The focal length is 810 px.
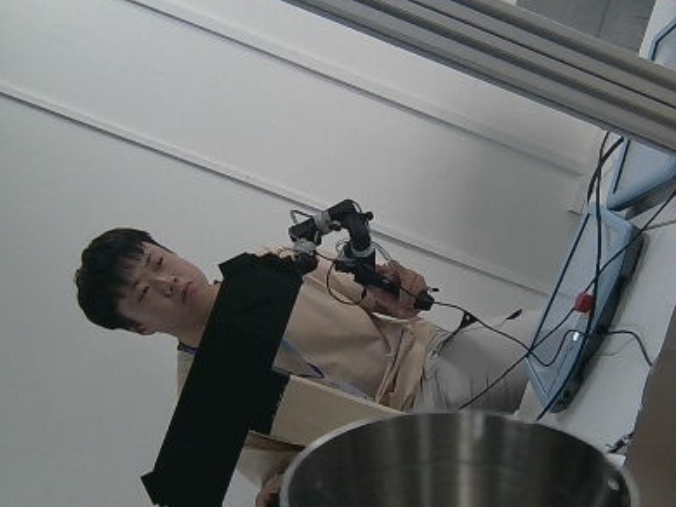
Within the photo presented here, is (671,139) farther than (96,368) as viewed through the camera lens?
No

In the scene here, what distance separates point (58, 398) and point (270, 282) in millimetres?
1488

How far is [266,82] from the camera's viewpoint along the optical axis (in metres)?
2.688

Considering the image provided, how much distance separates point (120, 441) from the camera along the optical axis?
98.37 inches

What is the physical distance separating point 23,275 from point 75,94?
59.0 centimetres

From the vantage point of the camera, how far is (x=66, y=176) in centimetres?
260.5

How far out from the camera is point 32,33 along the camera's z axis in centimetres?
264.8

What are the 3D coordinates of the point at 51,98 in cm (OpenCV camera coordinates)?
(-89.4, -48.3, 263.0)

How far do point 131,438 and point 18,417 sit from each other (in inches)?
13.45

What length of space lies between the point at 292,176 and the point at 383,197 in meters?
0.303

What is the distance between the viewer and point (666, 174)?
103.7 cm

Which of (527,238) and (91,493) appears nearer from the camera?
(91,493)

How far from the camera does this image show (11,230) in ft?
8.435

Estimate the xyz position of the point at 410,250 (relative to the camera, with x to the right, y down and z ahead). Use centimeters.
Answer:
(24.2, -0.8, 266.9)

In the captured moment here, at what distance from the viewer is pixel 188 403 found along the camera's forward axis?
1256mm

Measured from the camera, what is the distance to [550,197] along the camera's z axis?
2.725 metres

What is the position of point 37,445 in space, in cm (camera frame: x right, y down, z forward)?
(-91.4, 58.6, 248.2)

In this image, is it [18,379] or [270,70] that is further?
[270,70]

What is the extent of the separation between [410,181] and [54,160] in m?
1.128

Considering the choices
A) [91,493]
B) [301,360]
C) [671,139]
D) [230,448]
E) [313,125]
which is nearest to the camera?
[671,139]

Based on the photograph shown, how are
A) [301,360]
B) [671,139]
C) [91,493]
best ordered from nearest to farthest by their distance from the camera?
[671,139] → [301,360] → [91,493]

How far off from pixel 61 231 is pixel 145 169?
0.322 metres

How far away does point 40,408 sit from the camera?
249.9cm
